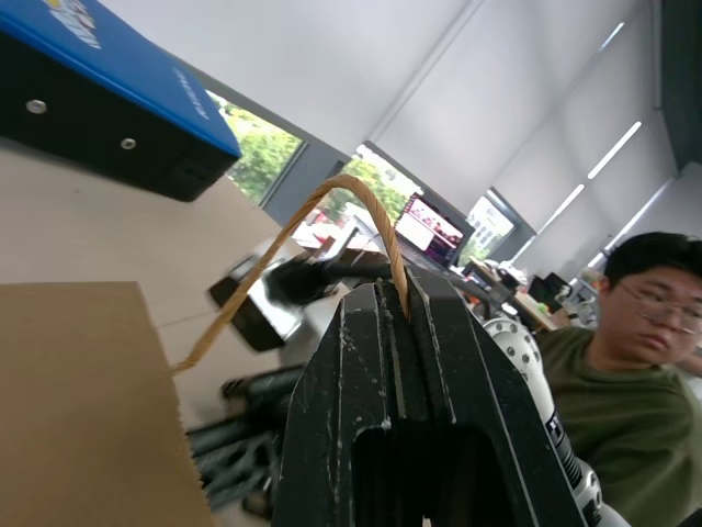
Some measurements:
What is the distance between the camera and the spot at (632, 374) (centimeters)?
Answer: 81.4 centimeters
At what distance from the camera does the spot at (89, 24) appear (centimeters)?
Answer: 40.6 centimeters
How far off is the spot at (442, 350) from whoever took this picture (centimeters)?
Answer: 6.4 centimeters
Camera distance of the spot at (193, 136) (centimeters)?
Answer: 47.2 centimeters
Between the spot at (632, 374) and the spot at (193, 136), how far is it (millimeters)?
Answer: 866 millimeters
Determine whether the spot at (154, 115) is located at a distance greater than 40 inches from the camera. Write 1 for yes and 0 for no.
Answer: 0
